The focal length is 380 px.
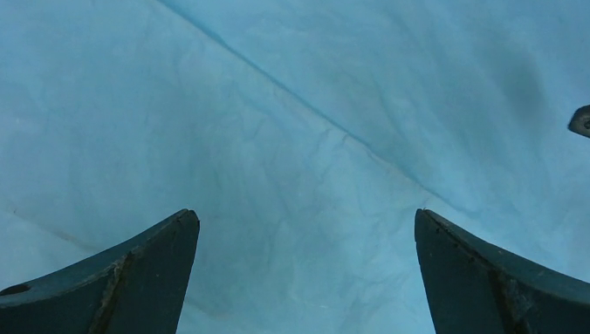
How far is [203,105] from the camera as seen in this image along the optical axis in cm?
21.5

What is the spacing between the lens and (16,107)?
0.188m

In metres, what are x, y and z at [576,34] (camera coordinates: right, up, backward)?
(0.242, 0.114, -0.315)

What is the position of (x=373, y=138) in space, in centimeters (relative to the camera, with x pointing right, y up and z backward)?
(5.1, 1.9, -24.4)

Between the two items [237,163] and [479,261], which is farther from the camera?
[237,163]

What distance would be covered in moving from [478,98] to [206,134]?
19.8 cm

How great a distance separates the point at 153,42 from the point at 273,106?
7.6 centimetres

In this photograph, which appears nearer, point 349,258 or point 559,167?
point 349,258

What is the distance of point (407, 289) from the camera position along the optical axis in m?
0.233

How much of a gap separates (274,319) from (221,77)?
14.1 centimetres

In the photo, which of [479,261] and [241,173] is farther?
[241,173]

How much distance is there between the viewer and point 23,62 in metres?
0.193

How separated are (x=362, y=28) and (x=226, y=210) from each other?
153mm

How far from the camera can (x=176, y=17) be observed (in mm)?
219

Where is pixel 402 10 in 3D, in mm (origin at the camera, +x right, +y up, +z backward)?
(78, 112, -269)

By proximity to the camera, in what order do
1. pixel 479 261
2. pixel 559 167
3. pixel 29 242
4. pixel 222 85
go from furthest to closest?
1. pixel 559 167
2. pixel 222 85
3. pixel 29 242
4. pixel 479 261

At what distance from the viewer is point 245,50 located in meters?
0.229

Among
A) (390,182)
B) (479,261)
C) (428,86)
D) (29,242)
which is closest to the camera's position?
(479,261)

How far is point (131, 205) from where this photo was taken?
19.6cm

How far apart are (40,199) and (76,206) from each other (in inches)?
0.63

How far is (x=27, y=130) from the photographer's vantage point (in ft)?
0.616

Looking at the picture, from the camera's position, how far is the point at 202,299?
0.652 feet

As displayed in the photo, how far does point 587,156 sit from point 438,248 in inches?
10.24
